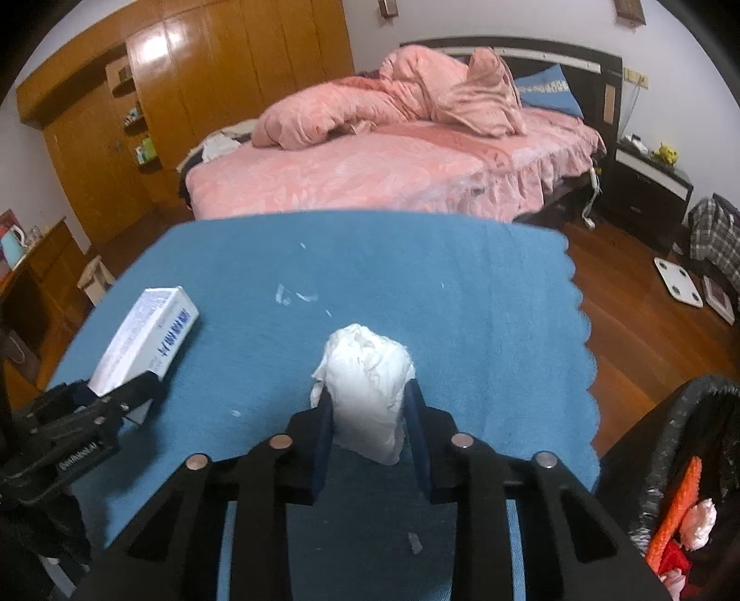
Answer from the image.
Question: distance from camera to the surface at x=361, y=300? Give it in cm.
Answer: 20.8 centimeters.

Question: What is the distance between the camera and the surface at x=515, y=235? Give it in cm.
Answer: 24.2 centimeters.

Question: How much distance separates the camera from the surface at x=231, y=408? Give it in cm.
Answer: 15.9 centimeters.

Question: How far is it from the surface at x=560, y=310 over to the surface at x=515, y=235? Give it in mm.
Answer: 97 millimeters.

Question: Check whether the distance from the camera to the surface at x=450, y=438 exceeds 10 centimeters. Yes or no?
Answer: No.

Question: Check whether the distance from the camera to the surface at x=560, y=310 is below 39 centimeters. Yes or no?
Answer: Yes.

